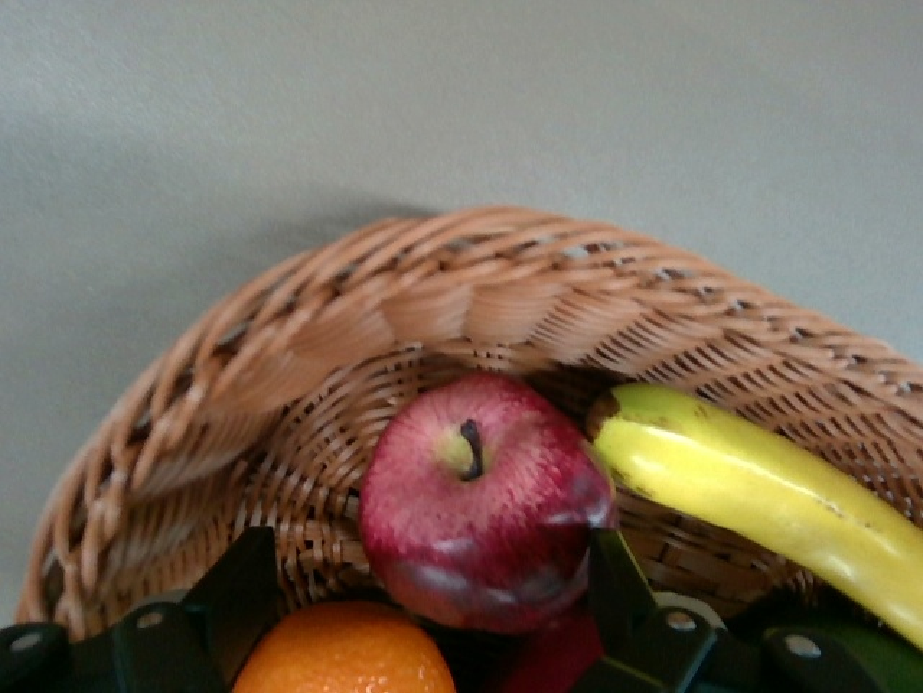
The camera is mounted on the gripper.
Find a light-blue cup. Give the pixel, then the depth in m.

No light-blue cup in view, so I can't say.

